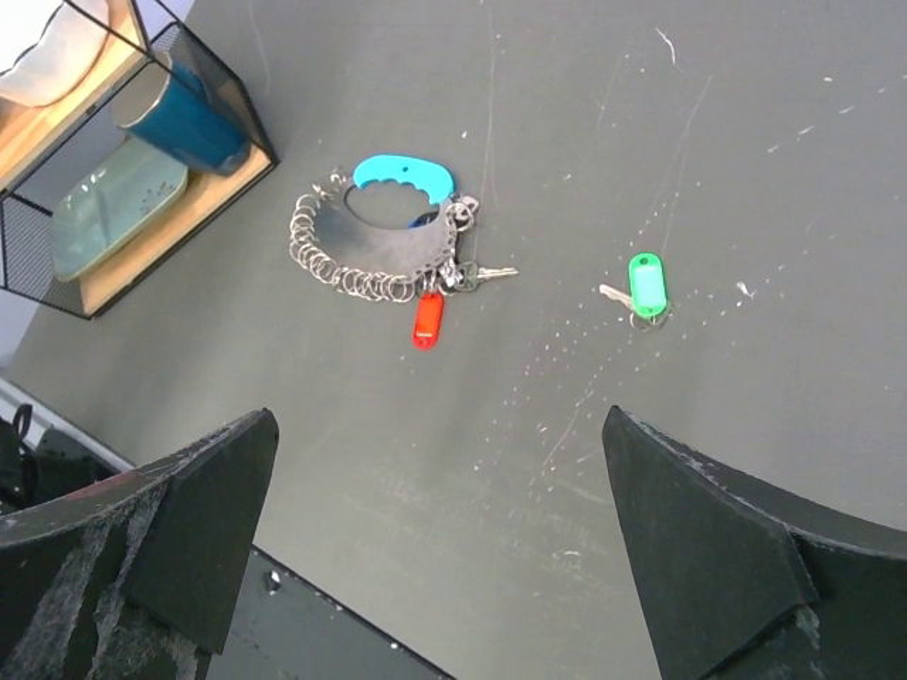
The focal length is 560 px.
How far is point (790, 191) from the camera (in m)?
0.37
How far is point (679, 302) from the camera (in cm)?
38.1
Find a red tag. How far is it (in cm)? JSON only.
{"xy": [430, 312], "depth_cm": 45.8}
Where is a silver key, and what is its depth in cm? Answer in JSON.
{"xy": [471, 275], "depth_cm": 45.4}
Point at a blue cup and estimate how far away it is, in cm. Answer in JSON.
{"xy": [162, 106], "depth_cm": 49.1}
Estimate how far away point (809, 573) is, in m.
0.07
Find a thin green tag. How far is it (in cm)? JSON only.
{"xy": [646, 272], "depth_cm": 39.3}
